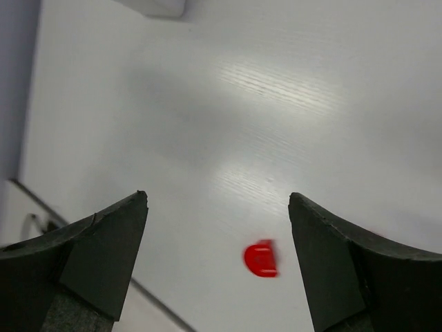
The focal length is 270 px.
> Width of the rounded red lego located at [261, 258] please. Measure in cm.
4.3 cm
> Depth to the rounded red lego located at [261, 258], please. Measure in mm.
349 mm
